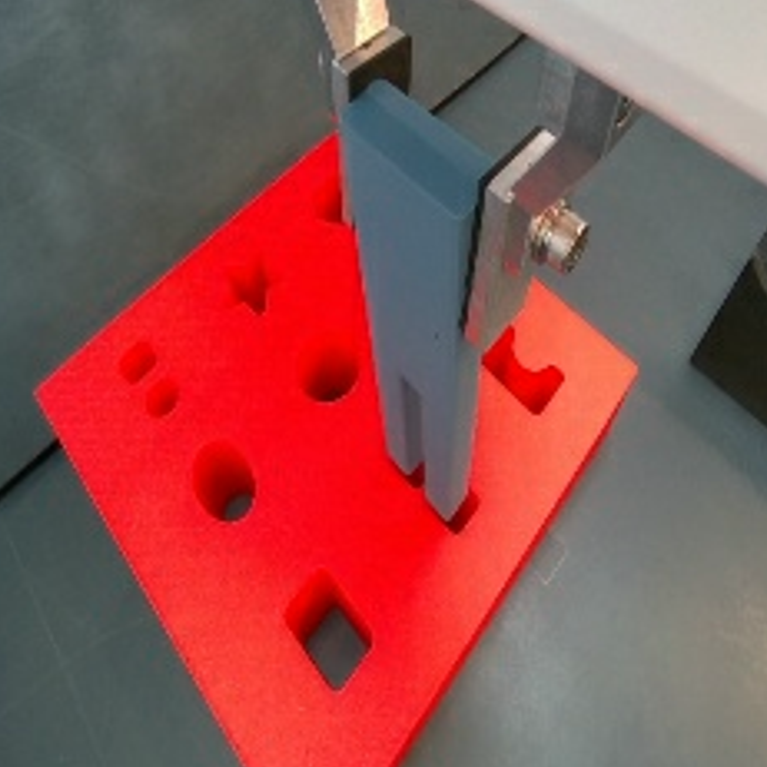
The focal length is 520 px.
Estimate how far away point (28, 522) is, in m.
0.29
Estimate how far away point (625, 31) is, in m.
0.07
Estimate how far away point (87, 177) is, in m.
0.31
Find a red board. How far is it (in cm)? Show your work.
Location: (167, 429)
Endpoints: (107, 327), (498, 603)
Apparent span = sqrt((498 - 107)^2 + (603 - 327)^2) = 479 px
Real span: about 23.4 cm
Distance = focal length * real span / apparent span = 520 * 23.4 / 479 = 25.4 cm
